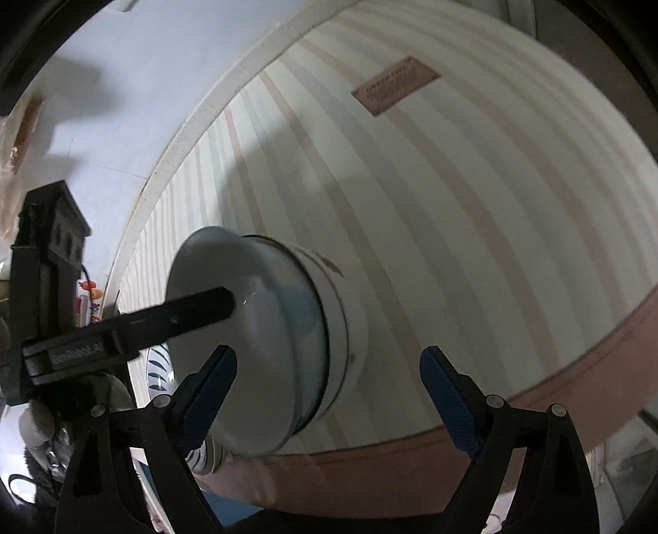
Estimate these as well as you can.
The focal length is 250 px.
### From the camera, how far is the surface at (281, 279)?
105 mm

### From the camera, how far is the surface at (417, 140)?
170 mm

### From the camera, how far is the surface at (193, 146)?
374 mm

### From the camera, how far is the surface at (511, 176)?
132 mm

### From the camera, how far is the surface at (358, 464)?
177 mm

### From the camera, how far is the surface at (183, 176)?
375 mm

